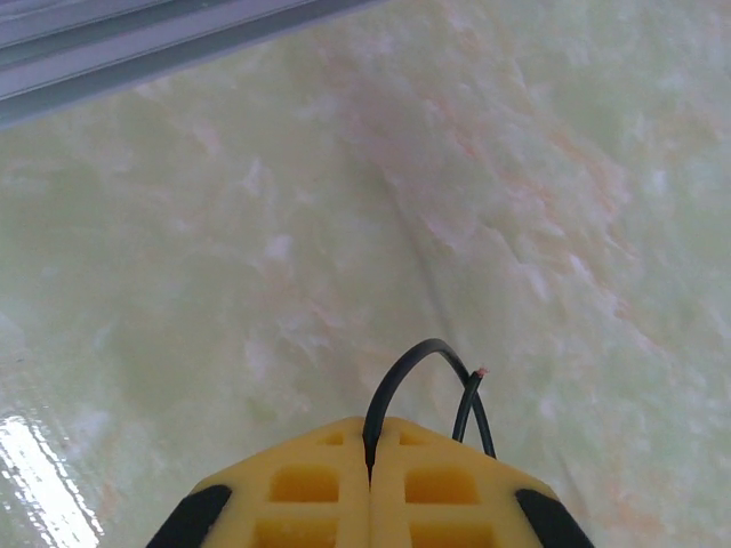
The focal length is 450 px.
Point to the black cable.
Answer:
(423, 344)

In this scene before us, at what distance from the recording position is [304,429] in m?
0.162

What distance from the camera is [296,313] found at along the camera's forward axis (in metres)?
0.167

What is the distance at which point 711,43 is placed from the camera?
0.826 feet

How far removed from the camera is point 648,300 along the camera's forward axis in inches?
8.53

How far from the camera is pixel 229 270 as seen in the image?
0.161 m

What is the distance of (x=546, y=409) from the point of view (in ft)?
0.633

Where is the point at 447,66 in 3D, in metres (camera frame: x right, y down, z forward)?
(0.036, -0.092, 0.199)

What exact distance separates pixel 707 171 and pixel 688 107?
3.6cm

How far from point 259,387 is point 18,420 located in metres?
0.073

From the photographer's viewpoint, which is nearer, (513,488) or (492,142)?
(513,488)

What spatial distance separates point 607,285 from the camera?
21.0cm

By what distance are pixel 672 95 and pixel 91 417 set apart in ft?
1.001

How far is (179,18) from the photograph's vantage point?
17.3cm

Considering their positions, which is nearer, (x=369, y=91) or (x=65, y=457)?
(x=65, y=457)

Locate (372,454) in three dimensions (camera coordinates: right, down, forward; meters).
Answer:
(0.001, 0.030, 0.074)

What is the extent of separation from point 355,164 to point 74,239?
0.340 ft

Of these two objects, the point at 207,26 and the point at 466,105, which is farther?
the point at 466,105
